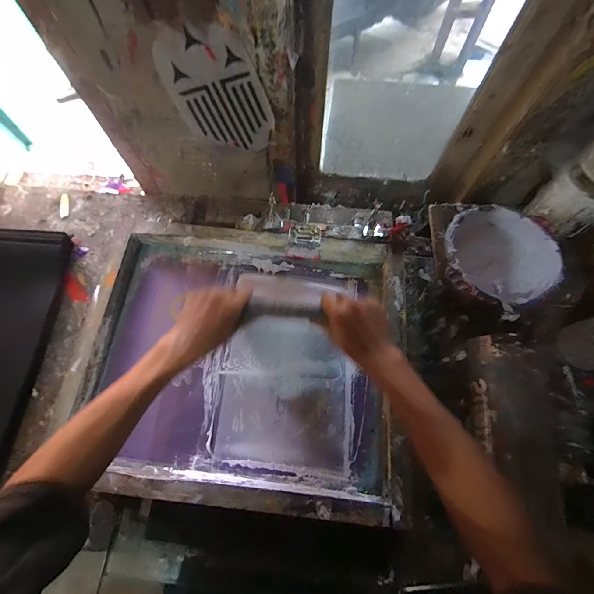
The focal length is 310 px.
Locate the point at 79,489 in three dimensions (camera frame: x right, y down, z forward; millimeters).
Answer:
(-246, 217, 353)

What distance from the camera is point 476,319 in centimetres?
59.6

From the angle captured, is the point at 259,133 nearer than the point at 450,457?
No

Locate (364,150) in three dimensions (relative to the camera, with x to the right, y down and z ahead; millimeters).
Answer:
(197, -425, 910)

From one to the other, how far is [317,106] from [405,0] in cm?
181.8

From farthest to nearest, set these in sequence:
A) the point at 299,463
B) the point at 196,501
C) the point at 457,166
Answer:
the point at 457,166 → the point at 299,463 → the point at 196,501

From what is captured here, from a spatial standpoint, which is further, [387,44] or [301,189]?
[387,44]

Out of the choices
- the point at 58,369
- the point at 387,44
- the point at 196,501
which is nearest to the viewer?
the point at 196,501

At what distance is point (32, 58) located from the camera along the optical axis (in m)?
1.56

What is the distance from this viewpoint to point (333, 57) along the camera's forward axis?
179.4cm

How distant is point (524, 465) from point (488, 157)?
1.845 ft

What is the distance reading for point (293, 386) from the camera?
546 mm

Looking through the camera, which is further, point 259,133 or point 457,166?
point 457,166

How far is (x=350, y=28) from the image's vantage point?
1.84 metres

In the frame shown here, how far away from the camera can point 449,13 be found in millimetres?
1630

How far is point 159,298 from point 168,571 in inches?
17.20

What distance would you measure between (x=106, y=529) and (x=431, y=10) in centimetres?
267.5

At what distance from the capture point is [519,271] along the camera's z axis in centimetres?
56.3

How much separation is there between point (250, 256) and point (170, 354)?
0.28 m

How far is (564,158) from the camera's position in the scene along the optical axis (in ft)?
1.92

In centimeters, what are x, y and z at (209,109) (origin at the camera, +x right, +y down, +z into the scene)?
(-15.6, -33.3, 55.5)

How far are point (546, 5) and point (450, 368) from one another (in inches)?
22.38

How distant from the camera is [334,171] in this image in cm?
81.7
